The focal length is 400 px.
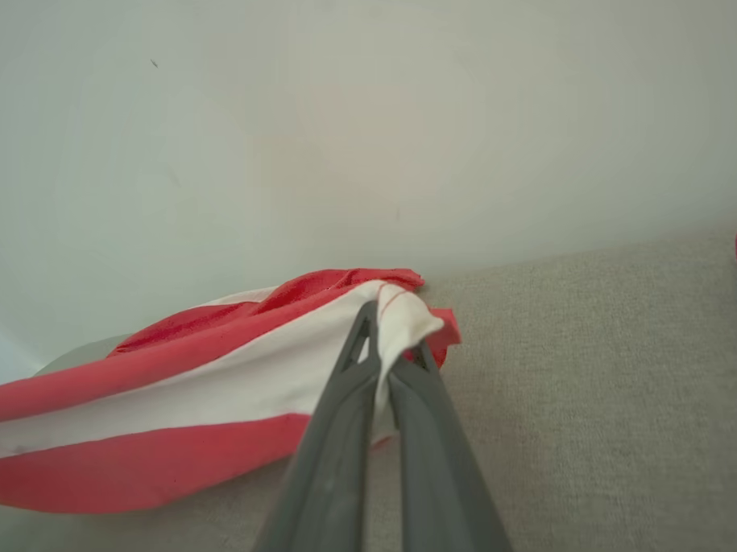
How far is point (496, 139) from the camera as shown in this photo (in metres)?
0.367

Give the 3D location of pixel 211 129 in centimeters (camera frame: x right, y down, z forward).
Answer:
(-17.7, -16.5, 46.6)

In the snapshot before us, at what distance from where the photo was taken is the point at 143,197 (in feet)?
1.838

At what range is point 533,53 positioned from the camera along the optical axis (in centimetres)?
32.3

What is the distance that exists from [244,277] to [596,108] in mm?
473

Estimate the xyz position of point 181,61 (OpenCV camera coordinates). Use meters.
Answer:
(-0.194, -0.223, 0.433)

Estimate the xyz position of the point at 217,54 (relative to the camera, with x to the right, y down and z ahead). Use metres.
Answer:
(-0.151, -0.222, 0.416)

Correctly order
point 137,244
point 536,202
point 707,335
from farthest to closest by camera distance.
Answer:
point 137,244, point 536,202, point 707,335

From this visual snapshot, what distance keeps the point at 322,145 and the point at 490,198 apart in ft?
0.607

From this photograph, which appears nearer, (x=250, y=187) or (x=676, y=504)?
(x=676, y=504)

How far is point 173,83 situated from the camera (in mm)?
450

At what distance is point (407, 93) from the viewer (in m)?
0.374

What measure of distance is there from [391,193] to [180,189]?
0.284 meters

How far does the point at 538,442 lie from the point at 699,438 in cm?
6.6

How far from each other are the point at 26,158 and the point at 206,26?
0.393m

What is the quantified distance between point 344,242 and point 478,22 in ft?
0.860

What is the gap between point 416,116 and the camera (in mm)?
382

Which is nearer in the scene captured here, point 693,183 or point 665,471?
point 665,471

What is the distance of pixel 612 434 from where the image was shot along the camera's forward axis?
166mm

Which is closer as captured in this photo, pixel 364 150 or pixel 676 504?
pixel 676 504

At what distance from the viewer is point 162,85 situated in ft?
1.500

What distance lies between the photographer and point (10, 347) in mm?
999

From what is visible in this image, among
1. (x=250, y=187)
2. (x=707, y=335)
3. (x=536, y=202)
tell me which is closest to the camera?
(x=707, y=335)
